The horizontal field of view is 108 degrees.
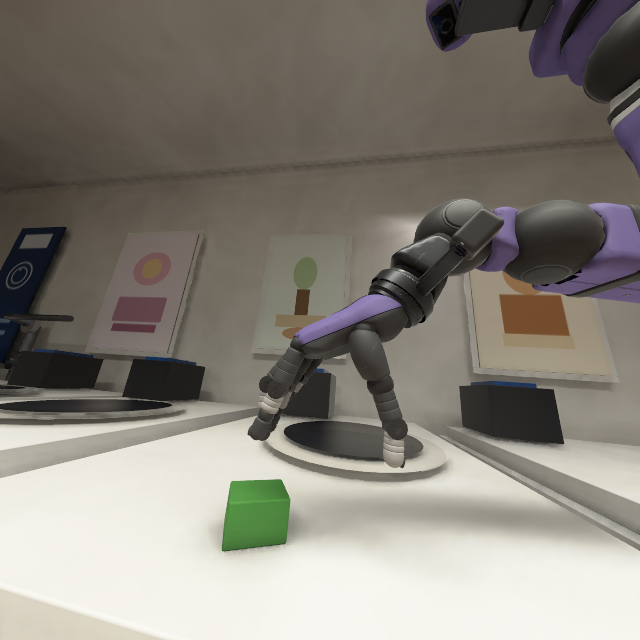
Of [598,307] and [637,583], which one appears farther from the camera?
[598,307]

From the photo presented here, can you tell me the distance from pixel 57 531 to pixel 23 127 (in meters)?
3.49

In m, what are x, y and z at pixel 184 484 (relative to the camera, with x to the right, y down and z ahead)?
(-0.183, 0.222, 0.312)

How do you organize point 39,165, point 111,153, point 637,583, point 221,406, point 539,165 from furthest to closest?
point 39,165 → point 111,153 → point 539,165 → point 221,406 → point 637,583

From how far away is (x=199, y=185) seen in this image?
89.45 inches

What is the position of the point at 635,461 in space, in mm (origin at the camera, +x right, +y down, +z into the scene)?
(980, 440, 718)

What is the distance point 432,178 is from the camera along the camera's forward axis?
1.88 meters

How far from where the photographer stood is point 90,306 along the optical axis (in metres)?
2.04

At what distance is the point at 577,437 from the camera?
125.1cm

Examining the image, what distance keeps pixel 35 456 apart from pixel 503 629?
0.69 metres

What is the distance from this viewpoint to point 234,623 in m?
0.14

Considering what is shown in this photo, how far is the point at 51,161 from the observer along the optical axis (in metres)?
2.31

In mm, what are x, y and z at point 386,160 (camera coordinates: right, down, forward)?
(576, -1383, 2004)

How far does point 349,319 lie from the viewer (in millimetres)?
202

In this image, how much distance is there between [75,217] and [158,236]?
47.51 inches

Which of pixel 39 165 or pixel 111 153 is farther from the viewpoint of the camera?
pixel 39 165

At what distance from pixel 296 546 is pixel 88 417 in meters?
0.72

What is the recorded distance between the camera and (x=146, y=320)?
6.002 feet

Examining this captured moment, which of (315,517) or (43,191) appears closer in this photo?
(315,517)

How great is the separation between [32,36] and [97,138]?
64.9 cm

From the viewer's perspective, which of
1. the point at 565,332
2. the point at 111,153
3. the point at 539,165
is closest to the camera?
the point at 565,332

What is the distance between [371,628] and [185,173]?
3.07 m

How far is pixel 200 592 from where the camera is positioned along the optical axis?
0.16 meters
